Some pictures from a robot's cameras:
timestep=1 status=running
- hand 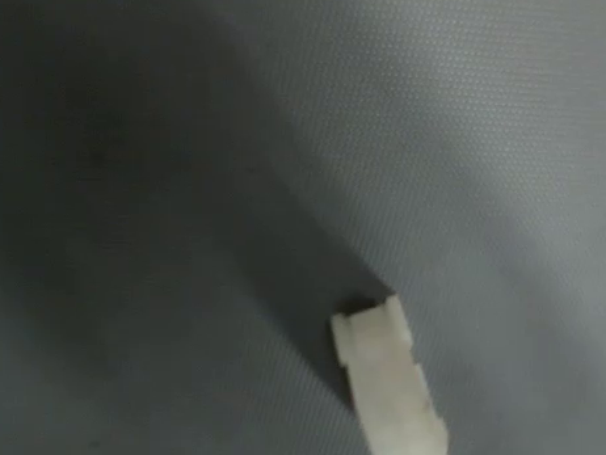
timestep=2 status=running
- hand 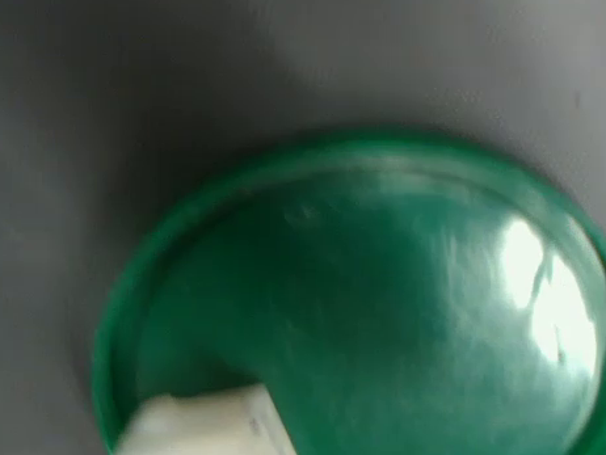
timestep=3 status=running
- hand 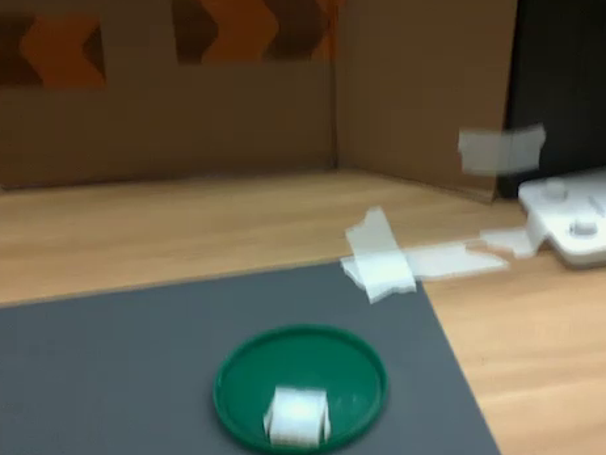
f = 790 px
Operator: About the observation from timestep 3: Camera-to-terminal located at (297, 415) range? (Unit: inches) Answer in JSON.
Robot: {"value_in": 14.9}
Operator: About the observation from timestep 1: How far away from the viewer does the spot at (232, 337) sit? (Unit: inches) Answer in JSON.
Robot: {"value_in": 5.1}
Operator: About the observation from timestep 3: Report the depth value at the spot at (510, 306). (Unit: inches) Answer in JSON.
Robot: {"value_in": 18.0}
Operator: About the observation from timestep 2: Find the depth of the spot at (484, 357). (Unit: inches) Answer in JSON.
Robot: {"value_in": 5.1}
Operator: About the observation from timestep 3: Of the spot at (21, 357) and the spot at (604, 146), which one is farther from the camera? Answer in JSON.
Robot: {"value": "spot at (604, 146)"}
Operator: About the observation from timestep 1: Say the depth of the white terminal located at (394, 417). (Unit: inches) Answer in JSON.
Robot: {"value_in": 4.5}
